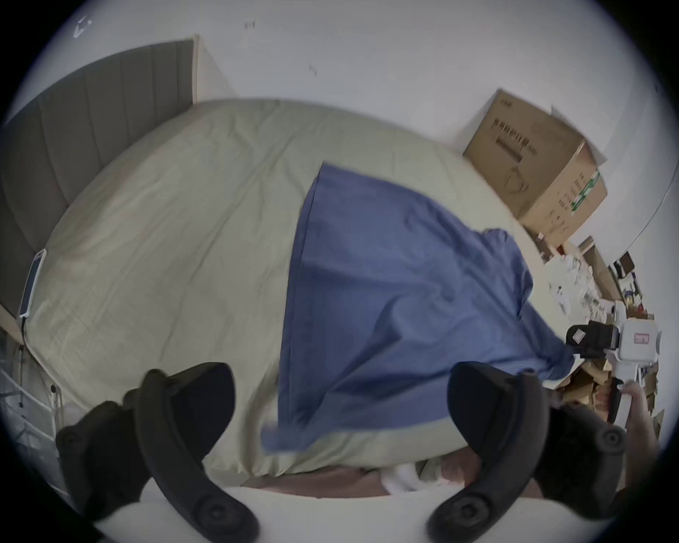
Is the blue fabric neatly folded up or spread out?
Spread out, with some wrinkles
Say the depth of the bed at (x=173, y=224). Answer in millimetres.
242
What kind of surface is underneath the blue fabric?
It is lying on a bed with a pale greenish-beige cover.
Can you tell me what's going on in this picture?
A wide-angle view past two dark gripper fingers shows a blue cloth spread over a bed with a pale cover, with a cardboard box and some clutter off to the right.
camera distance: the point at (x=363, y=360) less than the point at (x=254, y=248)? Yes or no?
Yes
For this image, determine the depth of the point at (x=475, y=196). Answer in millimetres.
585
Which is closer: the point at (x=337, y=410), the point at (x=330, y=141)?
point at (x=337, y=410)
